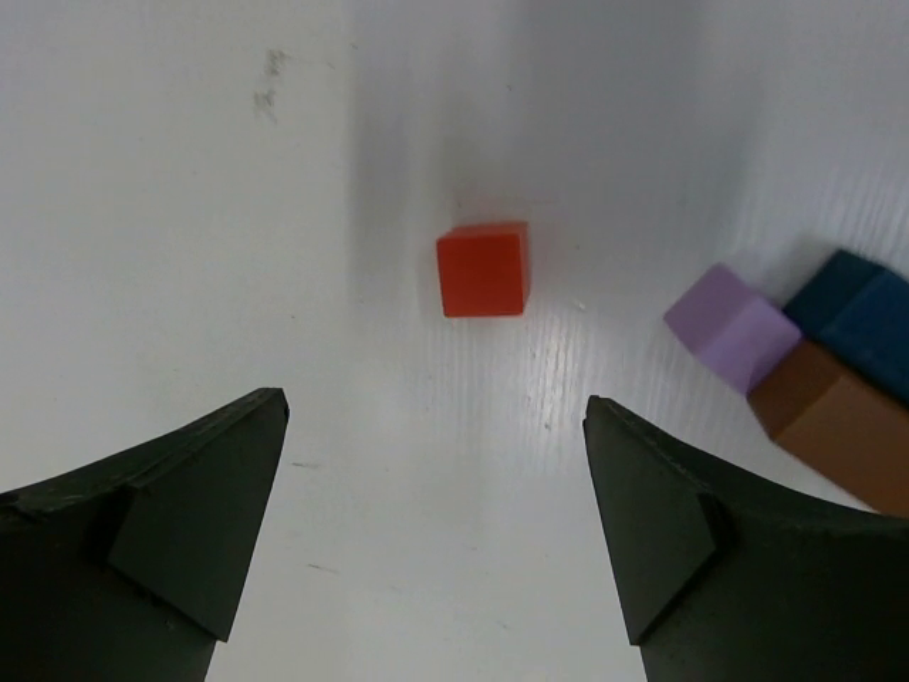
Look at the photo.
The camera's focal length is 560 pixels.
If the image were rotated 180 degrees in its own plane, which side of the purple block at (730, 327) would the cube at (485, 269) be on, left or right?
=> right
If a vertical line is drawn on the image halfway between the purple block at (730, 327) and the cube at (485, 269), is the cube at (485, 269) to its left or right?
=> left
